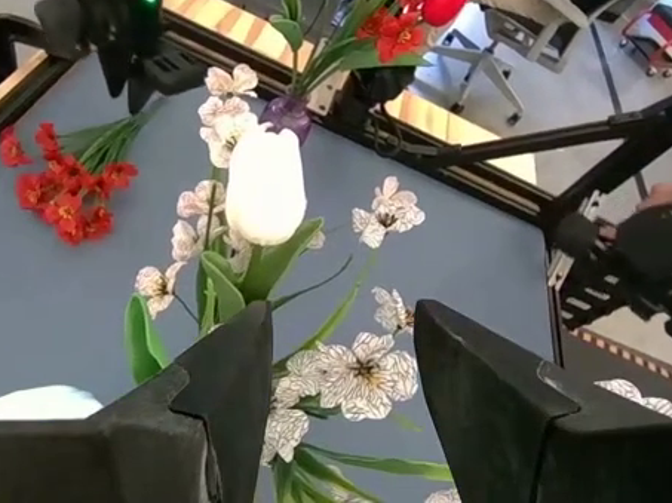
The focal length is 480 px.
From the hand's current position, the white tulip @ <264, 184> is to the left.
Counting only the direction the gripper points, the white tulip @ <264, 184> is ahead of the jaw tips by 8.6 centimeters.
